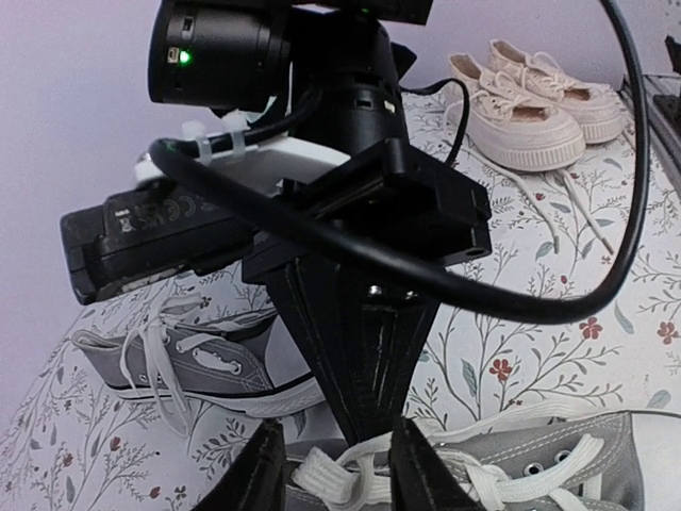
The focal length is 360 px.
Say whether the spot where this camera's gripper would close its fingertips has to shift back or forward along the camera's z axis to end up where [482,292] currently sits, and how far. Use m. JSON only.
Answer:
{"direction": "back", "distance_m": 0.031}

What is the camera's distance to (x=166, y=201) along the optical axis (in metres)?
0.09

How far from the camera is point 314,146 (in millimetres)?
117

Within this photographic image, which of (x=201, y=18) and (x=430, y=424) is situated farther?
(x=430, y=424)

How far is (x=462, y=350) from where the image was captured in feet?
0.77

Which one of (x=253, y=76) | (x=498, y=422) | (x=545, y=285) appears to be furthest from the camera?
(x=545, y=285)

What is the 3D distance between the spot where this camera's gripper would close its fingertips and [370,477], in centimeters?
5.1

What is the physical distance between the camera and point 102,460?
24.4 centimetres

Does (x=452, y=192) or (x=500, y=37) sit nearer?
(x=452, y=192)

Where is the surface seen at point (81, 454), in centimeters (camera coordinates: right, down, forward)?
(-24.9, 19.8, 25.3)

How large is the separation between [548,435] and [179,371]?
237 millimetres

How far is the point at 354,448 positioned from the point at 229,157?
4.50 inches

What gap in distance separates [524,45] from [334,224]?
0.61m

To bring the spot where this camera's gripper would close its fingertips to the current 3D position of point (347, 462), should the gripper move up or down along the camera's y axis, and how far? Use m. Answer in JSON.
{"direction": "down", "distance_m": 0.035}

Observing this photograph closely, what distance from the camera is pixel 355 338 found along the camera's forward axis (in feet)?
0.40

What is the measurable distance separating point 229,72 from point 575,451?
0.22 metres

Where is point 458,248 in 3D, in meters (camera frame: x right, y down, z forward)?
(0.046, -0.001, 0.133)

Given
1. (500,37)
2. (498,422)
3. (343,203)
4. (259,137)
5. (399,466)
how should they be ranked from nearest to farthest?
(399,466) < (259,137) < (343,203) < (498,422) < (500,37)

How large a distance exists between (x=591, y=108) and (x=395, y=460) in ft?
1.38

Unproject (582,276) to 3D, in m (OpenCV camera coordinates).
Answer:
(0.192, 0.020, 0.239)

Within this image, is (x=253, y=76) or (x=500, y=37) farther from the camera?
(x=500, y=37)

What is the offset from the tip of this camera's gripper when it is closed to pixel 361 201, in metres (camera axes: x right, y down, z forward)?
(0.008, -0.068, 0.026)

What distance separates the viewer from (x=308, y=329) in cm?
13.0

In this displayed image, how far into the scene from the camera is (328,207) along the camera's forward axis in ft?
0.41

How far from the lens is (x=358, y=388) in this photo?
0.12 m

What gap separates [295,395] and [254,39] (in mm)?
200

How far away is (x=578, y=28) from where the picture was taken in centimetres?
44.4
